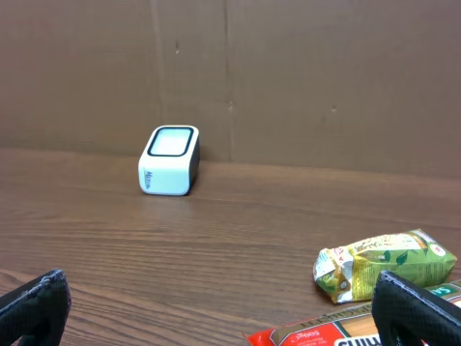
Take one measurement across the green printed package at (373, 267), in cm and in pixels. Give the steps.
Actual size ~ 13.9 cm
Opposite edges: (315, 280), (448, 251)
Size in pixels = sqrt((448 - 315)**2 + (280 - 251)**2) = 136 px
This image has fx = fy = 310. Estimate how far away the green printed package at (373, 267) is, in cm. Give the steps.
Distance = focal length * actual size / size in pixels = 310 * 13.9 / 136 = 31.7 cm
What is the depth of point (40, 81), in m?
0.726
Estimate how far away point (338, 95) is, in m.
0.548
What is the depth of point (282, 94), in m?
0.576
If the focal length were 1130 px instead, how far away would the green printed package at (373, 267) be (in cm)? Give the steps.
Distance = focal length * actual size / size in pixels = 1130 * 13.9 / 136 = 115.5 cm
